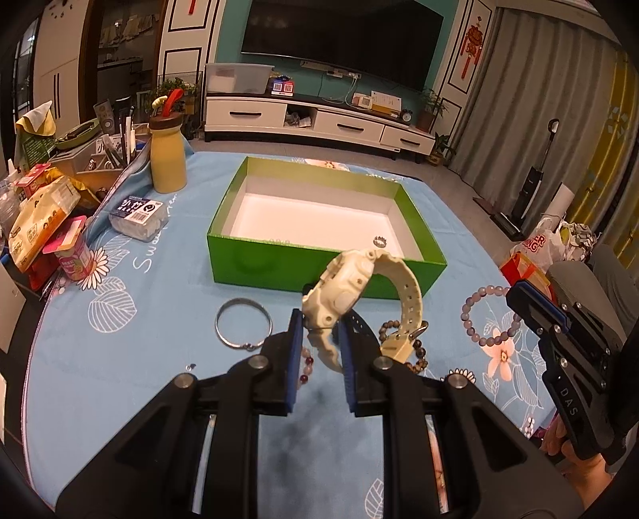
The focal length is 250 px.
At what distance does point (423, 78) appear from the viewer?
177.1 centimetres

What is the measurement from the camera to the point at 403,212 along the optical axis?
39.8 cm

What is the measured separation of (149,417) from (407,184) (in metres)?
0.680

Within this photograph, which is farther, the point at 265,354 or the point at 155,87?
the point at 155,87

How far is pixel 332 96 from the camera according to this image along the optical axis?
186.5cm

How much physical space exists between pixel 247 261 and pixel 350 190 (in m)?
0.247

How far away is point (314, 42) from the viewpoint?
142.8 centimetres

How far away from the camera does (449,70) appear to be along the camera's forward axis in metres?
1.745

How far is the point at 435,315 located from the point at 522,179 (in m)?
2.295

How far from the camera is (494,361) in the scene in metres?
0.264

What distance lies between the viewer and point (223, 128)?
1.569m

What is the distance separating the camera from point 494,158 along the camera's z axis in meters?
1.899

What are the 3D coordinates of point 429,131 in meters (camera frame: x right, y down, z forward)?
(1.125, -1.250, 2.124)

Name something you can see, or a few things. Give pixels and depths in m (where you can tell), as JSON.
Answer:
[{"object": "small pack", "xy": [138, 213], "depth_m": 0.279}, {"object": "silver bangle", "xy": [244, 323]}, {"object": "brown bead bracelet", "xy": [414, 351]}, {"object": "green box", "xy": [320, 267]}, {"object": "cream watch", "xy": [344, 287], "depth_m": 0.102}, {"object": "yellow bottle", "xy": [167, 160], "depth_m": 0.343}]

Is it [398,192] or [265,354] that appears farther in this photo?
[398,192]

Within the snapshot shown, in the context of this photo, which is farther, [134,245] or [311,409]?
[134,245]

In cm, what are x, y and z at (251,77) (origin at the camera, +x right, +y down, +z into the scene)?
(-49.0, -125.0, 137.3)

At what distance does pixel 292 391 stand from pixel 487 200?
2717 millimetres
